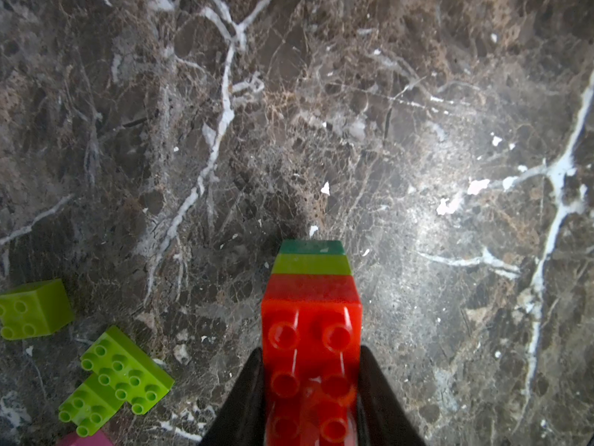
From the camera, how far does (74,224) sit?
0.183 m

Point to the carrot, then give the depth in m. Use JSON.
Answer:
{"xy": [311, 306], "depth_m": 0.079}

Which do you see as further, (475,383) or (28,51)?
(475,383)

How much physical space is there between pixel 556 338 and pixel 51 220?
375 millimetres

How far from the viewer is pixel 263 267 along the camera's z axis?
18.1cm

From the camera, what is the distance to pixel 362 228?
0.562 ft

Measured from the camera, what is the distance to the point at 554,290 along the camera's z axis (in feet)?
0.566

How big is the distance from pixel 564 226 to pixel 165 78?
278 mm

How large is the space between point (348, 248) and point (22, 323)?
23.0 centimetres

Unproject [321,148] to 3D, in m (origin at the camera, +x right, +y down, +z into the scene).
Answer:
(0.016, -0.046, 0.162)

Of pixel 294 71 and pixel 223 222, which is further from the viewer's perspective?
pixel 223 222

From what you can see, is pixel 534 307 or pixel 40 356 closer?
pixel 534 307

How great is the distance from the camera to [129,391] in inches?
7.81

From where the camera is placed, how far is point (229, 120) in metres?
0.162

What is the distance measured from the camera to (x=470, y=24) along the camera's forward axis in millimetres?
142

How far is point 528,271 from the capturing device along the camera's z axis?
6.73 inches

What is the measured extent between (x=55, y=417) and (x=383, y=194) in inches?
12.53

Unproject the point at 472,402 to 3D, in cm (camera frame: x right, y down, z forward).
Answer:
(13.8, 13.2, 19.5)
